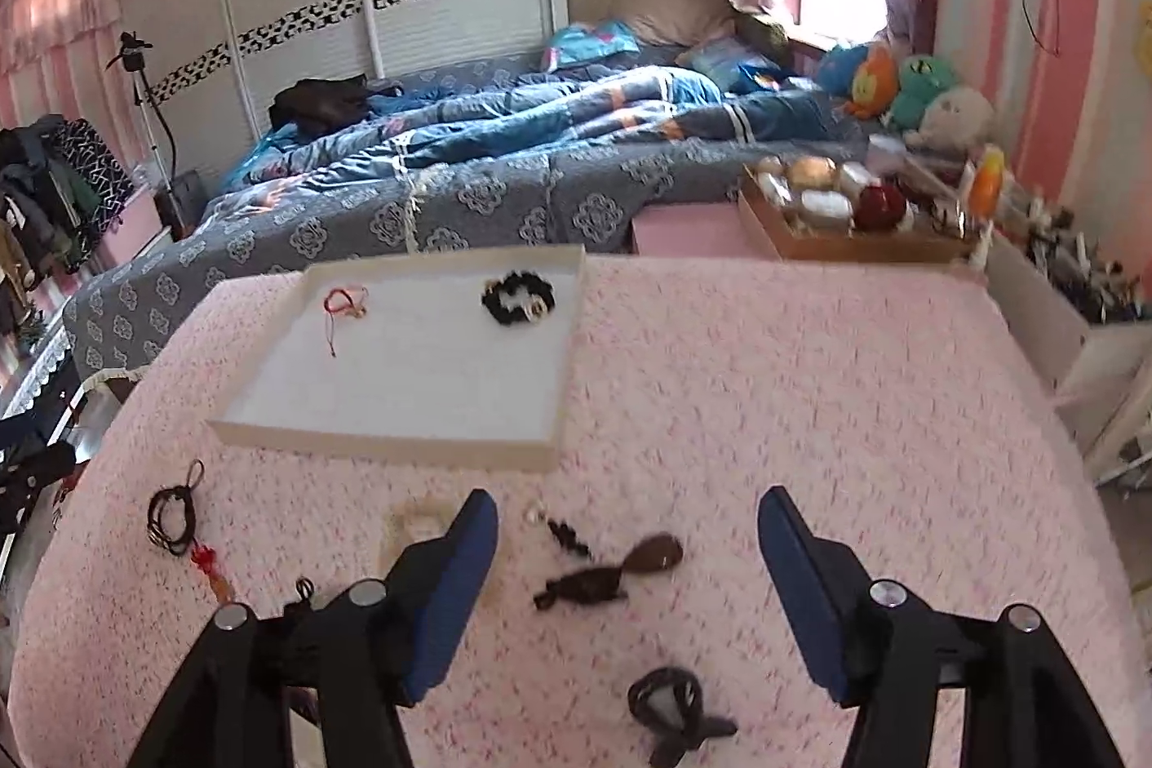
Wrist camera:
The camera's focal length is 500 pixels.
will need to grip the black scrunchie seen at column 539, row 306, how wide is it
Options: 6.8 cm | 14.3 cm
6.8 cm

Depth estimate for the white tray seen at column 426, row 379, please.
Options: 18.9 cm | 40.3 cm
40.3 cm

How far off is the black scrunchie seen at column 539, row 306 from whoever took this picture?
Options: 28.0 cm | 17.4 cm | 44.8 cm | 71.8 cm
44.8 cm

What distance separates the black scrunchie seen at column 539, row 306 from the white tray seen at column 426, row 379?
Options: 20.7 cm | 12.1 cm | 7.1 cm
12.1 cm

